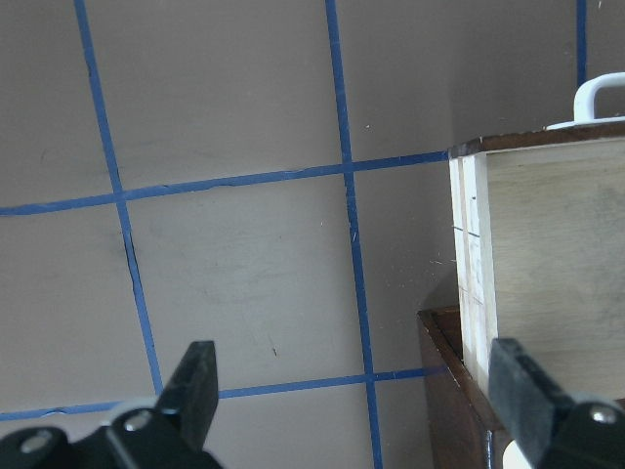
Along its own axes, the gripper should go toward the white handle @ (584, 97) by 169 mm right and 98 mm up.
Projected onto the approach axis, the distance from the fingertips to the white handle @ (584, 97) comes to 186 mm.
